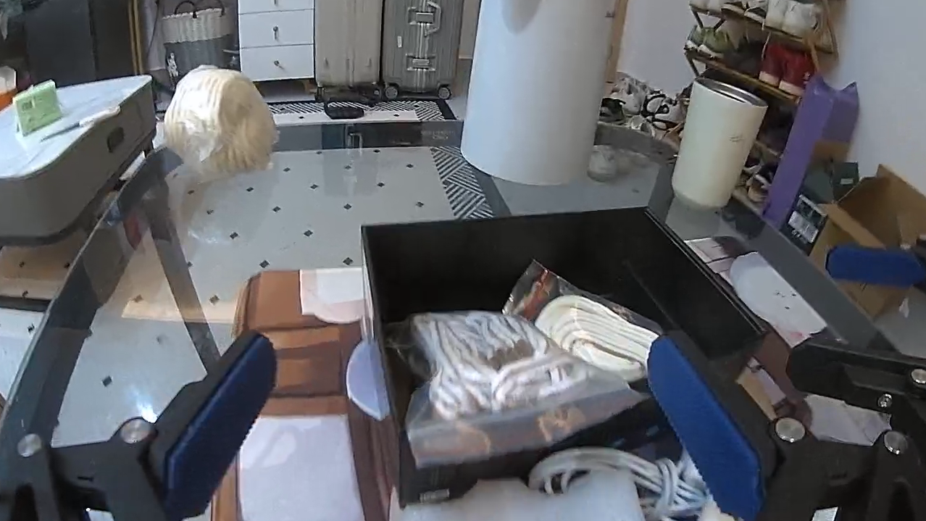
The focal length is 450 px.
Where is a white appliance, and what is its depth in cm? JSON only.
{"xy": [548, 9], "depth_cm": 35.9}
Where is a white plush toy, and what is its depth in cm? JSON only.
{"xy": [218, 120], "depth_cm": 35.0}
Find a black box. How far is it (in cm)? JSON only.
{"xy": [624, 258], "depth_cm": 27.1}
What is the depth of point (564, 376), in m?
0.15
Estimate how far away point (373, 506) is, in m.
0.16
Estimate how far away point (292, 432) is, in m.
0.18
